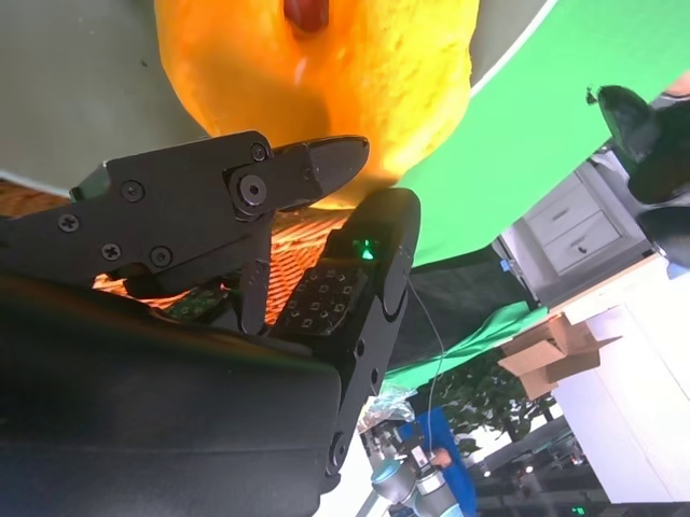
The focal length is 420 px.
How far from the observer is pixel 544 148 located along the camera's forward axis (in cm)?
46.6

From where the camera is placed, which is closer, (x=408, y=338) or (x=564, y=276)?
(x=408, y=338)

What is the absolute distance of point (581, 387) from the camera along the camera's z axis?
263.4 cm

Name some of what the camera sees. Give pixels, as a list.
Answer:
- bread (325, 77)

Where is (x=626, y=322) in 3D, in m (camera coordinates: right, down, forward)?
(1.530, 0.362, 2.295)

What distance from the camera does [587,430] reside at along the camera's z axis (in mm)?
2667

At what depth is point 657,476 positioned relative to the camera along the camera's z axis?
92.60 inches

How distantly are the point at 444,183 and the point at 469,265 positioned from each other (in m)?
0.79

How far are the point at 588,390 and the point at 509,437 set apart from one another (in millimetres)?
2513

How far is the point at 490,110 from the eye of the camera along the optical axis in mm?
357

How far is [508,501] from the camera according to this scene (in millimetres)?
5289

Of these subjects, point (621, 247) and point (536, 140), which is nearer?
point (536, 140)

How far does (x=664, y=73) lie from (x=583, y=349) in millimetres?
2198

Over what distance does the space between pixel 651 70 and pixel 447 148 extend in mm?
225

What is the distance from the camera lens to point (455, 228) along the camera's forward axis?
0.57m

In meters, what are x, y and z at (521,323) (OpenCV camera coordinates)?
(0.489, 0.190, 1.196)

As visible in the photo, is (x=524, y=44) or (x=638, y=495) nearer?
(x=524, y=44)

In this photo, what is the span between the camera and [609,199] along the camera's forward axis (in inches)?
80.80
